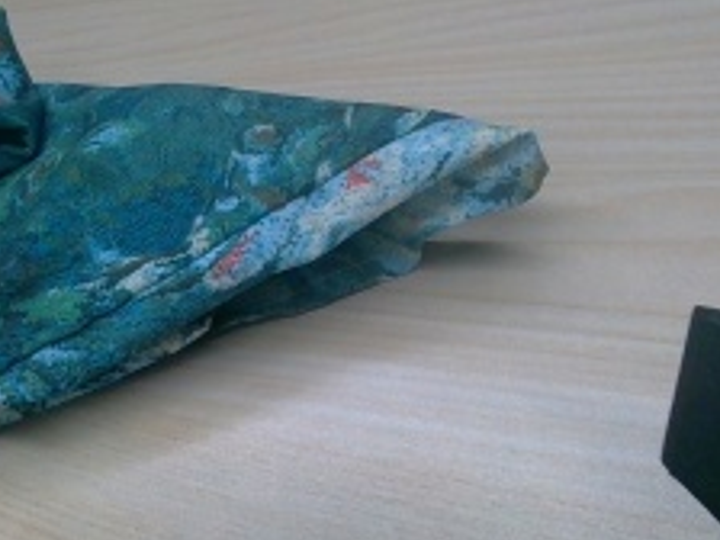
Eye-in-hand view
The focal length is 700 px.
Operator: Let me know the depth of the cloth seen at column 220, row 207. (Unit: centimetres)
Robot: 14.6 cm.
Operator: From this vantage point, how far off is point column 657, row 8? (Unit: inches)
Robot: 8.6 in.
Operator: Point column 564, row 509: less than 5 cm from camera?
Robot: No.
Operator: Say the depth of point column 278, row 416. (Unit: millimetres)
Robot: 141 mm.
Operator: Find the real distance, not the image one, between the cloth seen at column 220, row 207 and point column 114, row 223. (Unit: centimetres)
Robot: 2.7 cm.
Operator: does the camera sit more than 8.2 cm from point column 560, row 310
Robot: Yes.
